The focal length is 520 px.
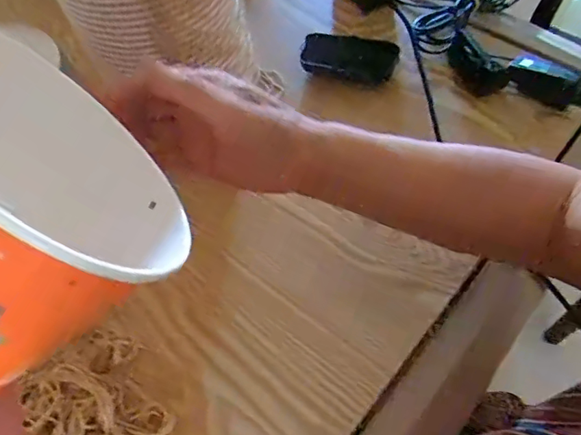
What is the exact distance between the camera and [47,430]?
0.416 meters

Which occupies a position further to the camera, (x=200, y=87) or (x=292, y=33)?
(x=292, y=33)

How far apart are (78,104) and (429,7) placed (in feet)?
1.560

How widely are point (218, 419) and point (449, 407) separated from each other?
19.1 cm

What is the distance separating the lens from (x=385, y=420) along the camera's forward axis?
430 mm

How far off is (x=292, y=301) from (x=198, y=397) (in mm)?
118

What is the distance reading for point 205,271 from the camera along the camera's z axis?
1.636ft

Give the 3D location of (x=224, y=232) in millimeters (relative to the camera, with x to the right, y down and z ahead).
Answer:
(-66, 15, 515)

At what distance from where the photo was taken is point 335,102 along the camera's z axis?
594 mm

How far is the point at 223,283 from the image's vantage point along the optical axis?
1.623 ft

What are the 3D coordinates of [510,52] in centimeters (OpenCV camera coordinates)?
(24.8, -18.7, 58.5)

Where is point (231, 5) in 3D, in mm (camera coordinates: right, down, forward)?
(-55, -201, 486)

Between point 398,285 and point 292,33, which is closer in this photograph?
point 398,285

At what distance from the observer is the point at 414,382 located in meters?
0.444

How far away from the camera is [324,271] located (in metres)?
0.493

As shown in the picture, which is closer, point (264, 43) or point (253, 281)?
point (253, 281)

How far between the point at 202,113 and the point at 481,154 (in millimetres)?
208

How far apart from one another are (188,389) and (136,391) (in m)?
0.043

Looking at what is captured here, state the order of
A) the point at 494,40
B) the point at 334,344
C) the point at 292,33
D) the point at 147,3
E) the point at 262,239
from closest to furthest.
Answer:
1. the point at 147,3
2. the point at 334,344
3. the point at 262,239
4. the point at 494,40
5. the point at 292,33

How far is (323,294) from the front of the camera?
1.593 feet

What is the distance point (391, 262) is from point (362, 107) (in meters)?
0.199

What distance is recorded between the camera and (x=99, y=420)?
41.5 cm

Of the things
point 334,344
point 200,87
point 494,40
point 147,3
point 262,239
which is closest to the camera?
point 200,87
